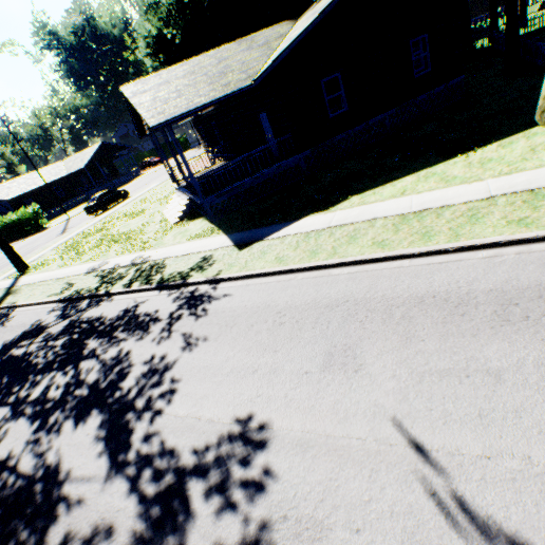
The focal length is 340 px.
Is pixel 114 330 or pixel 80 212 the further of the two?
pixel 80 212

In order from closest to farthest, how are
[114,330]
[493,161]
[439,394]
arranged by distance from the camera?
[439,394]
[114,330]
[493,161]

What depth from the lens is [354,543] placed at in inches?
131

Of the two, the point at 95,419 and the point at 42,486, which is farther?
the point at 95,419

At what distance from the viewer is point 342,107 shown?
2611 centimetres

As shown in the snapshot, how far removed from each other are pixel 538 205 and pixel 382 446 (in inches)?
246

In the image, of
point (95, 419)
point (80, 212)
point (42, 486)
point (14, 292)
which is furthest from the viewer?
point (80, 212)

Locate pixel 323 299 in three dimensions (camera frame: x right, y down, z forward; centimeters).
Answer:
(108, 58, 719)

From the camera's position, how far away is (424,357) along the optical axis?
500 cm

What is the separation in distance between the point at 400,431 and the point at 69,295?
1367 cm

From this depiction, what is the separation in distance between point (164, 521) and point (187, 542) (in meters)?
0.49

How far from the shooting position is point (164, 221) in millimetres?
19330

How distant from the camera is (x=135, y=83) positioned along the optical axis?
16.6m

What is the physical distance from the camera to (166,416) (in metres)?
5.78

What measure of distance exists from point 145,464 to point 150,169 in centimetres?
6228

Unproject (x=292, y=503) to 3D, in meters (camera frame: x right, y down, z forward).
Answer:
(0.22, 2.70, 3.86)

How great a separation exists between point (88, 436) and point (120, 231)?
693 inches

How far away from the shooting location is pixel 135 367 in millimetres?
7461

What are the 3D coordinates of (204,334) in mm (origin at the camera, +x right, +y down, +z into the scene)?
(-1569, 1421, 7637)

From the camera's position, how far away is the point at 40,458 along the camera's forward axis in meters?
5.96

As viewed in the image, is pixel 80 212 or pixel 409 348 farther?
pixel 80 212

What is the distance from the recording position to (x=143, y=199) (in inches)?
1212

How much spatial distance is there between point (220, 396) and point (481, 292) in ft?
15.6
